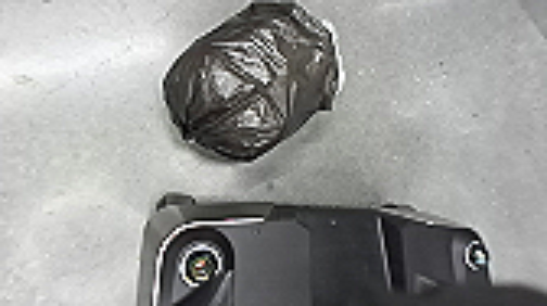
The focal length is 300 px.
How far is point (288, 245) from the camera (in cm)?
46.5
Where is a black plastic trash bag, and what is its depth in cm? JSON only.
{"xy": [252, 86], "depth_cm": 52.7}
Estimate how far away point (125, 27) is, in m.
0.68
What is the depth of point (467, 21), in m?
1.13
